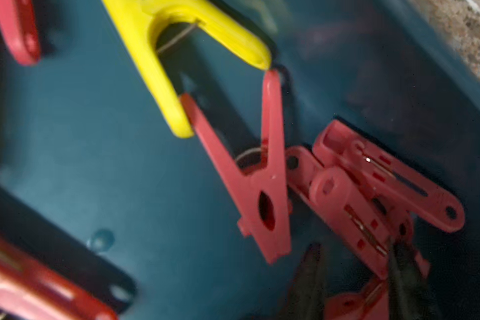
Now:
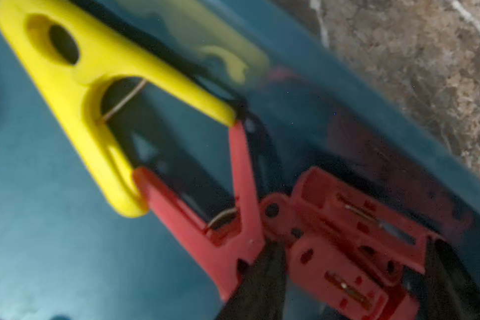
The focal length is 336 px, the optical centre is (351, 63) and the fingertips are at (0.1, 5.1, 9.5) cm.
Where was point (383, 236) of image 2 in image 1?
[397, 187]
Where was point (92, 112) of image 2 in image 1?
[152, 41]
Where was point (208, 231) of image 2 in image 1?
[236, 164]
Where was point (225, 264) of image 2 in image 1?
[249, 194]
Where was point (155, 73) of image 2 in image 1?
[207, 13]
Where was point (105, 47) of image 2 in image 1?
out of view
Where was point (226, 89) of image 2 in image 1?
[263, 38]
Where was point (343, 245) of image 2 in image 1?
[361, 187]
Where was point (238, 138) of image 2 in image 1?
[272, 82]
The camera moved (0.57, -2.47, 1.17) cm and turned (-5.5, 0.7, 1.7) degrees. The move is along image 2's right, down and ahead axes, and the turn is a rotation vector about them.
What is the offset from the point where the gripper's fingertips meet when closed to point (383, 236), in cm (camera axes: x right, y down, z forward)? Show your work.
Match in image 1: (397, 187)
Lens distortion: small
Without the rotation = (397, 187) rotated by (5.5, -0.7, -1.7) degrees = (395, 150)
Shift in y = 150 - 236 = -86 px
Pixels from centre = 150 - 63 = 87 px
Depth = (focal length × move down - pixels from centre × move ahead) / shift = (336 × (-2.47) - 87 × 1.17) / (-86) = (-829.92 - 101.79) / (-86) = -931.71 / (-86) = 10.8 cm
Right of the camera ≈ 1.0 cm
Down from the camera ≈ 5.2 cm
Offset = (right, down, depth) - fingertips = (1.0, 5.2, 10.8) - (0.1, 5.1, 9.5) = (0.9, 0.1, 1.3) cm
Between the fingers? maybe
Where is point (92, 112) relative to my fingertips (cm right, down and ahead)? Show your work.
Match in image 1: (152, 41)
Lens distortion: small
Without the rotation = (152, 41) rotated by (5.5, -0.7, -1.7) degrees = (143, 14)
Shift in y = 14 - 112 = -98 px
Pixels from centre = 14 - 63 = -49 px
Depth = (focal length × move down - pixels from centre × move ahead) / shift = (336 × (-2.47) - (-49) × 1.17) / (-98) = (-829.92 - (-57.33)) / (-98) = -772.59 / (-98) = 7.9 cm
Right of the camera = (x - centre x) × depth / focal length = (92 - 351) × 7.9 / 336 = -6.1 cm
Down from the camera = (y - centre y) × depth / focal length = (112 - 63) × 7.9 / 336 = 1.2 cm
Offset = (right, down, depth) - fingertips = (-6.1, 1.2, 7.9) - (0.1, 5.1, 9.5) = (-6.2, -3.9, -1.6) cm
Between the fingers? no
